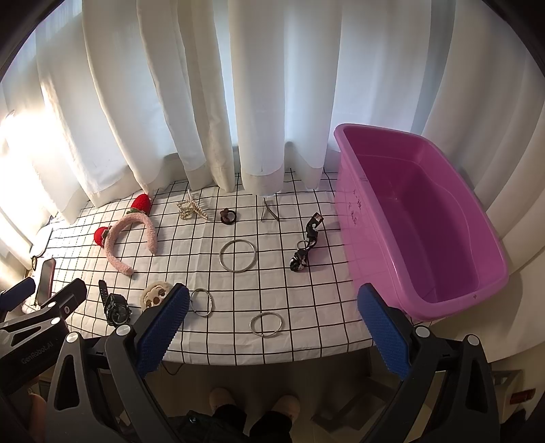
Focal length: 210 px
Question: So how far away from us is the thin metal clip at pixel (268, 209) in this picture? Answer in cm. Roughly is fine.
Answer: 46 cm

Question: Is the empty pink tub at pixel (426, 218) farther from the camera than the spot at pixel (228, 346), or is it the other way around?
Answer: The empty pink tub at pixel (426, 218)

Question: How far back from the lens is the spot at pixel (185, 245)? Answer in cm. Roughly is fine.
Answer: 42 cm

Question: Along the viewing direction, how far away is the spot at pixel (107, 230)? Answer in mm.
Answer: 399 mm

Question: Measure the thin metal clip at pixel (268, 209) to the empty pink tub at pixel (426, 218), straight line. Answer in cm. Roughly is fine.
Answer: 37 cm

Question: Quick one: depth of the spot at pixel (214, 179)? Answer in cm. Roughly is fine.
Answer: 49 cm

